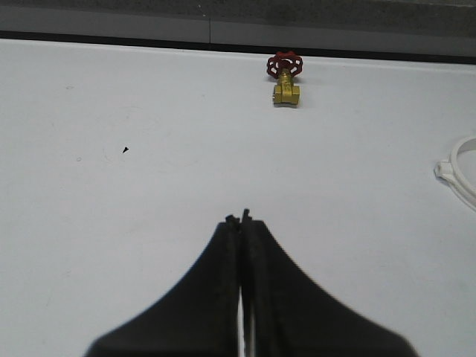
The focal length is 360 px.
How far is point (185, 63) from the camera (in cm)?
55.8
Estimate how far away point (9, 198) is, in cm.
37.4
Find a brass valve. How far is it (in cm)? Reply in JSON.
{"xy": [285, 66], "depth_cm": 51.7}
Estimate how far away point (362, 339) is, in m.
0.059
